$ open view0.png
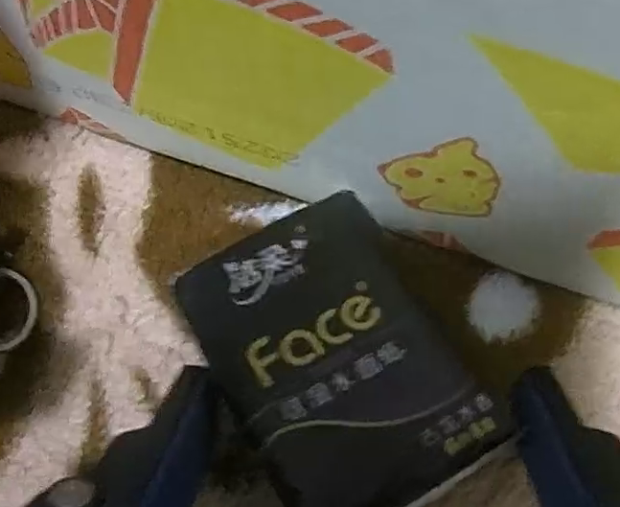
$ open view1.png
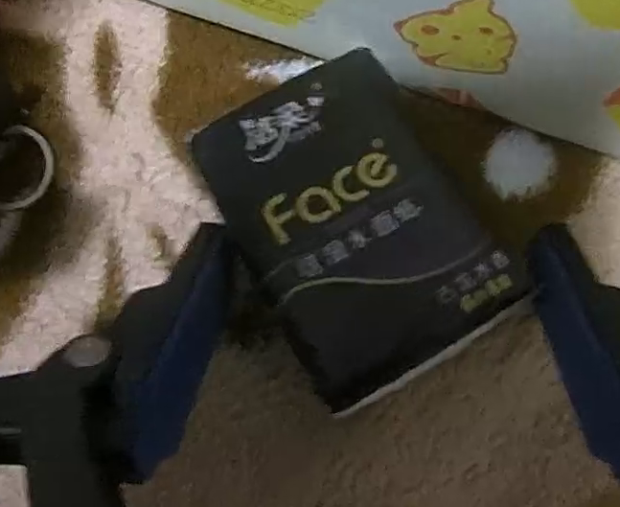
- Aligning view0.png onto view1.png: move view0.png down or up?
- up
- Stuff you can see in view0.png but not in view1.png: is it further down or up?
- up
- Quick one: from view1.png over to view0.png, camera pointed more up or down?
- up
